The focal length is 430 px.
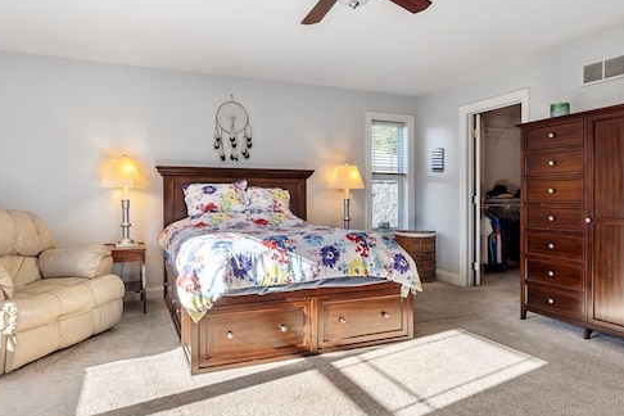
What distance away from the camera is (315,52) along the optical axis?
13.2 feet

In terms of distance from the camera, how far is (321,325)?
293 cm

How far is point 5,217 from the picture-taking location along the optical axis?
3.46 meters

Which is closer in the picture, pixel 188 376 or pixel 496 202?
pixel 188 376

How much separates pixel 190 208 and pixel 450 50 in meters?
2.93

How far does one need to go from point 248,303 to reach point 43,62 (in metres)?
3.25

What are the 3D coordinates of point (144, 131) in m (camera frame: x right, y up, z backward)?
(-1.74, 0.79, -4.49)

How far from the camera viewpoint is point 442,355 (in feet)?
9.43

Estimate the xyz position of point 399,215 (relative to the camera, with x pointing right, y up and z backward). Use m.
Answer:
(1.20, -0.09, -5.89)

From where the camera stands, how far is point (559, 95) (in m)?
3.92

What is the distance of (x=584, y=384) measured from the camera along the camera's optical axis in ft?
7.94

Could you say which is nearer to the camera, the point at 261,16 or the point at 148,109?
the point at 261,16

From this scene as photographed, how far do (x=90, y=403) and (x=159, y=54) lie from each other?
3.10 m

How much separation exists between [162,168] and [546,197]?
11.7ft

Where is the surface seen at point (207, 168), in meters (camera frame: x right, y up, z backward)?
(-1.12, 0.42, -4.62)

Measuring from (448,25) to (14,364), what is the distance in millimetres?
3789

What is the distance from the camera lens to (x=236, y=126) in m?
4.88

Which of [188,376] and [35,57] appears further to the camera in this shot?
[35,57]

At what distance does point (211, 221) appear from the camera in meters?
4.00

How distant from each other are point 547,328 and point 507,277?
7.33ft

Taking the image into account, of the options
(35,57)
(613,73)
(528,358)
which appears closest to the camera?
(528,358)

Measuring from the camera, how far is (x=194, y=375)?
8.49 ft

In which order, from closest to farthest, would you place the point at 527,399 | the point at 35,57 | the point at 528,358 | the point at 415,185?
the point at 527,399 < the point at 528,358 < the point at 35,57 < the point at 415,185
